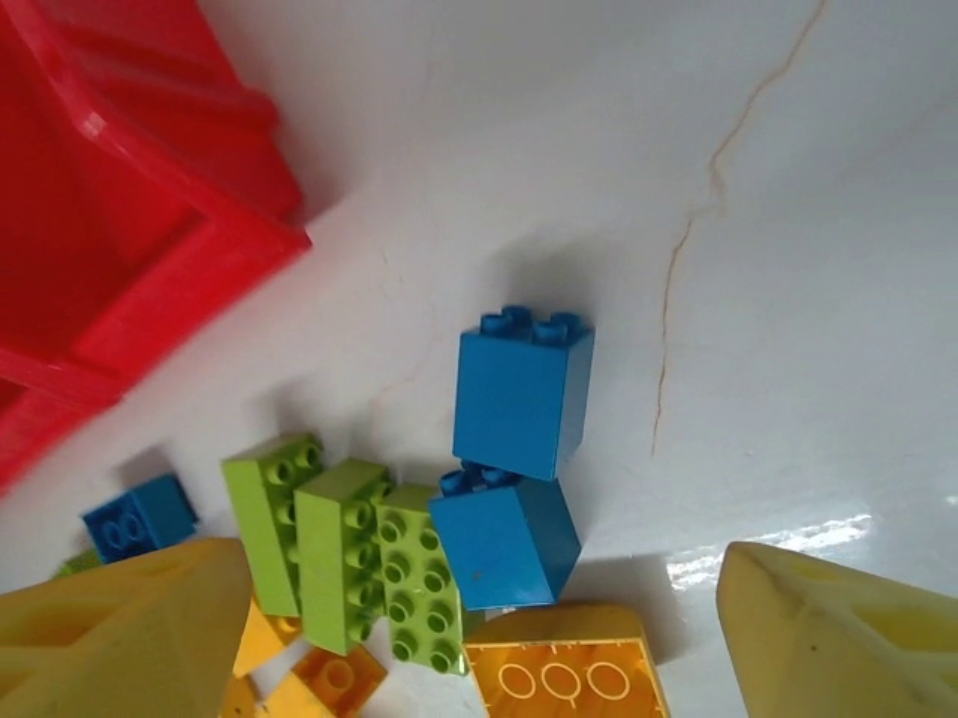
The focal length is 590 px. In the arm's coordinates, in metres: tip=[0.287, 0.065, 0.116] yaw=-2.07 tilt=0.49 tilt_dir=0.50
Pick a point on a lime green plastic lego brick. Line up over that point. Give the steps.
Lime green plastic lego brick: pixel (340, 576)
Where the gripper would land: (617, 404)
Error right in the picture ≈ -0.087 m
Error up in the picture ≈ -0.066 m
Picture right, in the arm's axes = (cos(yaw), sin(yaw)) = (cos(-2.07), sin(-2.07)) = (-0.479, -0.878)
Picture up, in the arm's axes = (-sin(yaw), cos(yaw)) = (0.878, -0.479)
Move = error right * picture right + error up * picture up = -0.087 * (-0.479, -0.878) + (-0.066) * (0.878, -0.479) = (-0.016, 0.108) m
Target = tip + move = (0.287, 0.065) + (-0.016, 0.108) = (0.271, 0.173) m
Distance to move = sqrt((-0.016)^2 + 0.108^2) = 0.109 m
Lined up already (within 0.02 m)? 0.109 >= 0.02, so no
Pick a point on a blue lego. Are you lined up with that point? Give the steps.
Blue lego: pixel (524, 367)
Where the gripper would land: (617, 404)
Error right in the picture ≈ -0.019 m
Error up in the picture ≈ 0.017 m
Picture right, in the arm's axes = (cos(yaw), sin(yaw)) = (cos(-2.07), sin(-2.07)) = (-0.479, -0.878)
Picture up, in the arm's axes = (-sin(yaw), cos(yaw)) = (0.878, -0.479)
Move = error right * picture right + error up * picture up = -0.019 * (-0.479, -0.878) + 0.017 * (0.878, -0.479) = (0.024, 0.009) m
Target = tip + move = (0.287, 0.065) + (0.024, 0.009) = (0.311, 0.074) m
Distance to move = sqrt(0.024^2 + 0.009^2) = 0.026 m
Lined up (within 0.02 m)? 0.026 >= 0.02, so no
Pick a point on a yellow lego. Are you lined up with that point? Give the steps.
Yellow lego: pixel (571, 658)
Where the gripper would land: (617, 404)
Error right in the picture ≈ -0.006 m
Error up in the picture ≈ -0.082 m
Picture right, in the arm's axes = (cos(yaw), sin(yaw)) = (cos(-2.07), sin(-2.07)) = (-0.479, -0.878)
Picture up, in the arm's axes = (-sin(yaw), cos(yaw)) = (0.878, -0.479)
Move = error right * picture right + error up * picture up = -0.006 * (-0.479, -0.878) + (-0.082) * (0.878, -0.479) = (-0.069, 0.045) m
Target = tip + move = (0.287, 0.065) + (-0.069, 0.045) = (0.218, 0.110) m
Distance to move = sqrt((-0.069)^2 + 0.045^2) = 0.082 m
Lined up (within 0.02 m)? 0.082 >= 0.02, so no
